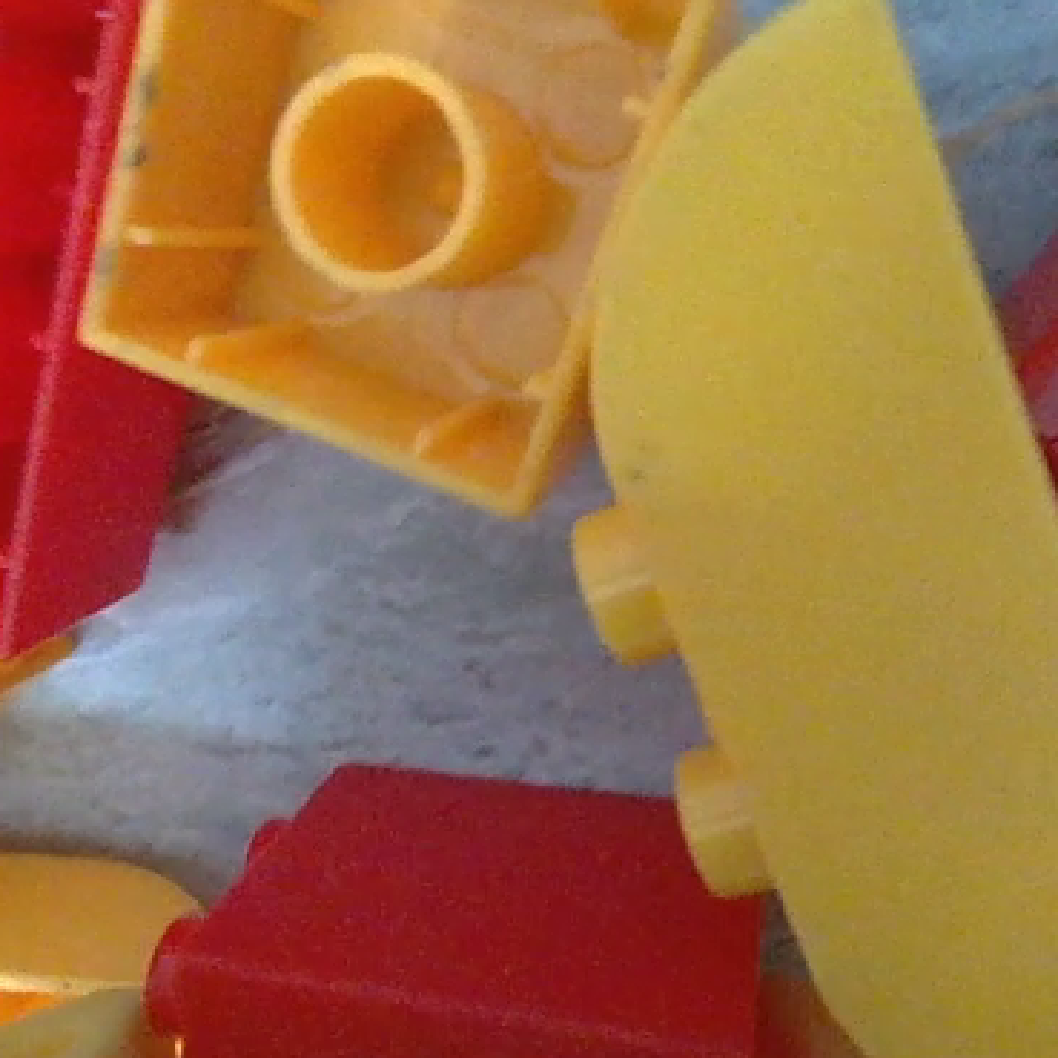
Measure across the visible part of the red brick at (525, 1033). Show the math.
Physical span ≈ 3.8 cm
Edges: (173, 1033), (755, 1033)
Span in the image = 755 - 173 = 582 px
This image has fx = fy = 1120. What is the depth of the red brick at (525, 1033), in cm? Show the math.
Distance from the camera = focal length × physical span / span in the image = 1120 × 3.8 / 582 = 7.3 cm
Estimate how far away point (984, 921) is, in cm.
5.8
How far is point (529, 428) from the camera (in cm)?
7.8
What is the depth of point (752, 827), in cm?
6.1
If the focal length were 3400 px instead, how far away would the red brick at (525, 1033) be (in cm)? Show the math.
Distance from the camera = focal length × physical span / span in the image = 3400 × 3.8 / 582 = 22.2 cm
